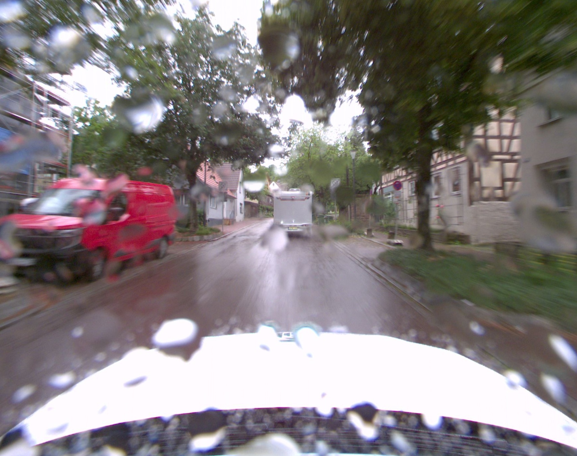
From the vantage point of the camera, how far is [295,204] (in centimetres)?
1827

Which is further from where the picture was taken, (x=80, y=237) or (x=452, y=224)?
(x=452, y=224)

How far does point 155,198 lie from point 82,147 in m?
16.7

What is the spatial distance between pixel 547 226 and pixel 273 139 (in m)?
9.97

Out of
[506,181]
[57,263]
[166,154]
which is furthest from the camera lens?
[166,154]

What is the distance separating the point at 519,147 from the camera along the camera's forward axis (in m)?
10.6

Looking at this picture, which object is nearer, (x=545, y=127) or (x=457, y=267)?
(x=457, y=267)

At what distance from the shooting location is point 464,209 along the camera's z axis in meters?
14.1

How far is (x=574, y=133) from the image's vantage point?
880 centimetres

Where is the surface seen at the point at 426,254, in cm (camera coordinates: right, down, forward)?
(341, 64, 822)

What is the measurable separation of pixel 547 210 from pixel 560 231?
0.69m

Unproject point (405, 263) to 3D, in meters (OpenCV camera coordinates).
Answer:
(2.65, 0.78, 7.57)

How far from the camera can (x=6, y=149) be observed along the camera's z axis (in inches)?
219

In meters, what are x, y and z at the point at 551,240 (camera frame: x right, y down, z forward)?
(7.33, 0.33, 9.23)

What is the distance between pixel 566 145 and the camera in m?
9.04

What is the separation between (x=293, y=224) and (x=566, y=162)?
11.9m

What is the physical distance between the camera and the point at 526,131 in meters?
10.4

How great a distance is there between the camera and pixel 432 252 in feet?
28.1

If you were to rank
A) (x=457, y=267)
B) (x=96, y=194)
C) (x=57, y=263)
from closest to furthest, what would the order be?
1. (x=457, y=267)
2. (x=57, y=263)
3. (x=96, y=194)

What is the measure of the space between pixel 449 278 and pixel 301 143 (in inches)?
979

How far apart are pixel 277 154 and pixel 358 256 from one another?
7885 mm

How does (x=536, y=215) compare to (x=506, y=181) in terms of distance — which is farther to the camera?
(x=506, y=181)

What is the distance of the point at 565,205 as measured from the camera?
9.52m
